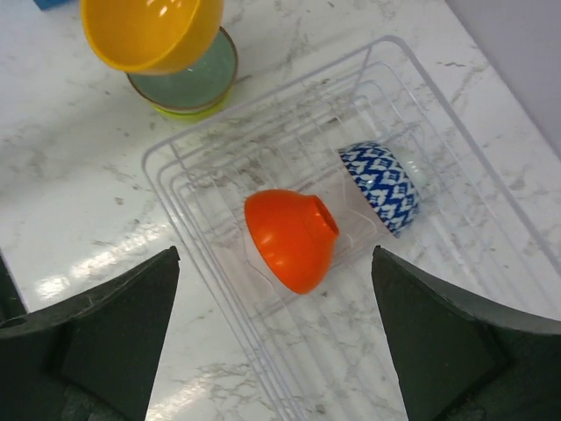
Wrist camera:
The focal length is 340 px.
fingertip-to-yellow-orange bowl located at [145, 37] lateral offset: 9cm left.
fingertips nearer the pale mint green bowl located at [191, 91] or the blue-white zigzag bowl located at [379, 174]: The blue-white zigzag bowl.
the dish rack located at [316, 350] lateral displacement from the jaws: 5cm right.
